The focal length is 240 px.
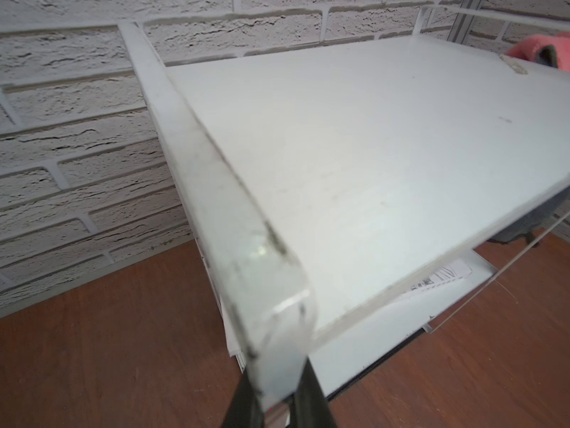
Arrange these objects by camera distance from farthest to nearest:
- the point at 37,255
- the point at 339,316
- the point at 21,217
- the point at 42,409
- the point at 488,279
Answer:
the point at 37,255
the point at 21,217
the point at 42,409
the point at 488,279
the point at 339,316

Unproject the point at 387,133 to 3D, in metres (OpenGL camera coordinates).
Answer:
(0.051, 0.038, -0.122)

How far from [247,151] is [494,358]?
0.508 m

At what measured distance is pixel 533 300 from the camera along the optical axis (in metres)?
0.458

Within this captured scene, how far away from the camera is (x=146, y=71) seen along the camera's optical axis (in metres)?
0.108

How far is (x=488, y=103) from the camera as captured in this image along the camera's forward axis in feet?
0.494

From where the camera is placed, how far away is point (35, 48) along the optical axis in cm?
26.4

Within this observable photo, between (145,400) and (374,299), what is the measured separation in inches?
15.73

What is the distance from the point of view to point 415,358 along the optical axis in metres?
0.376

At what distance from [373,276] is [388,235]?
16 millimetres

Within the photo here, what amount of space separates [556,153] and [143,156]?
46.0 centimetres

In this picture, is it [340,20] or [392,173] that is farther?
[340,20]

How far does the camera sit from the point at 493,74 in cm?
19.0

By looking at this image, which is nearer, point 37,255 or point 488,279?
point 488,279

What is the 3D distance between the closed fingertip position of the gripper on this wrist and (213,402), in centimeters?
31.2

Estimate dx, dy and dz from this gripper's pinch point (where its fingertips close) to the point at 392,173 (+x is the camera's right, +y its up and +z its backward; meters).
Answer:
(0.046, 0.068, -0.006)

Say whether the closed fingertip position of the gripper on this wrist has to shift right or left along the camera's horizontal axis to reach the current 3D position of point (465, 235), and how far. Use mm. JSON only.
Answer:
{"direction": "right", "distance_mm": 61}

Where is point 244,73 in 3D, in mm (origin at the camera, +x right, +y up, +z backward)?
(-29, 94, -173)

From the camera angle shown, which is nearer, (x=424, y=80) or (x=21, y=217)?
(x=424, y=80)

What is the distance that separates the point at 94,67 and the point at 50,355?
1.300 feet

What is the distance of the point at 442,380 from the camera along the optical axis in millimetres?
358

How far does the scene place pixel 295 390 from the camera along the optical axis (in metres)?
0.065

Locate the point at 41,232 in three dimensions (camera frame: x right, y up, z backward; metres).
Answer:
(-0.392, -0.027, -0.374)

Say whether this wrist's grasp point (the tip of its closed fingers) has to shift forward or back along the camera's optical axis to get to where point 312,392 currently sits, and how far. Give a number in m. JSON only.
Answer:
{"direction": "back", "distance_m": 0.028}

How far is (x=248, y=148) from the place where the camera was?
0.356 ft

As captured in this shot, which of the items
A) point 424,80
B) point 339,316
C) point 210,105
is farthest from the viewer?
point 424,80

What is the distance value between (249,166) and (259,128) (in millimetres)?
30
